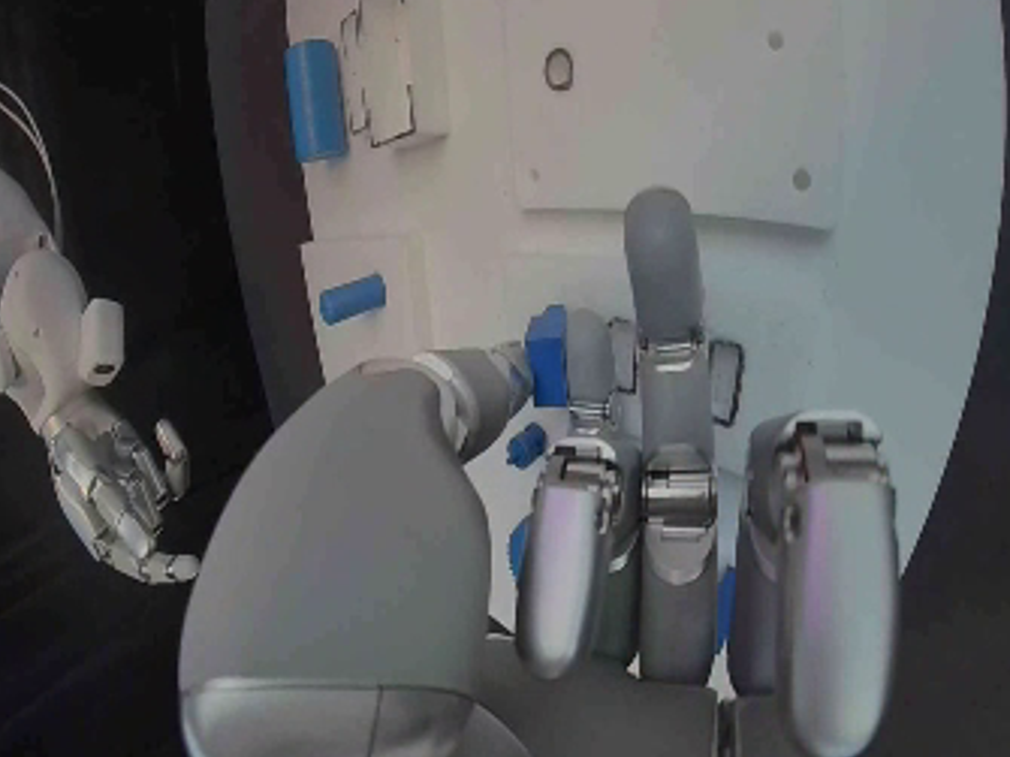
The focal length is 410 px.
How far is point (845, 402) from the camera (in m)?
0.100
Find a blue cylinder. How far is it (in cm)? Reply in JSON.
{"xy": [312, 70], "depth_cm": 18.4}
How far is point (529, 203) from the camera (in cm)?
14.8
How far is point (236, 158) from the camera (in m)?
0.352
